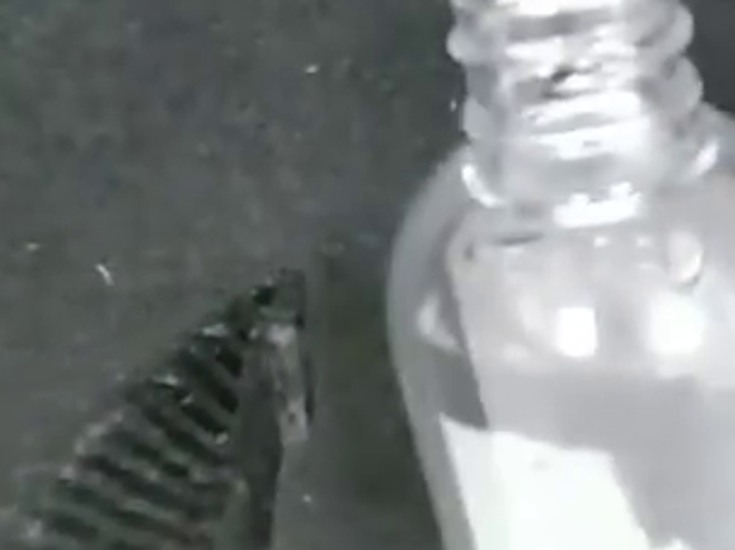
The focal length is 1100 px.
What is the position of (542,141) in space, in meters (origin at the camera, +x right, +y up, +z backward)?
(0.017, 0.013, -0.107)

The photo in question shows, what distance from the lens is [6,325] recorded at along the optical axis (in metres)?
0.14

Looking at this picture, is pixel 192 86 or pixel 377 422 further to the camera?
pixel 377 422

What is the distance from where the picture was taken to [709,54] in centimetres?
11.2

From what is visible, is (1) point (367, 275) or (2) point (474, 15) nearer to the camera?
(2) point (474, 15)

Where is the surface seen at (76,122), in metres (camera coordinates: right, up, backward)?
(-0.032, 0.017, -0.123)

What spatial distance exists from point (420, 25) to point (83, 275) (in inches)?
2.01

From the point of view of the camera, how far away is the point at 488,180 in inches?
4.34

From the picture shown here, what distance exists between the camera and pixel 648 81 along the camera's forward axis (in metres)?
0.10

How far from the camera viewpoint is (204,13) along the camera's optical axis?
0.376 feet

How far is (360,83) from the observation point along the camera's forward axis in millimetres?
118

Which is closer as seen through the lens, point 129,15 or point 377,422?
point 129,15

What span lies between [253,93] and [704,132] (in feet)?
0.16

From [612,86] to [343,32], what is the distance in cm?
2.9

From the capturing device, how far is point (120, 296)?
5.31 inches

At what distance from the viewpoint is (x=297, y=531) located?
6.07 inches

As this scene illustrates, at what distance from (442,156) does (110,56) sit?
0.123ft
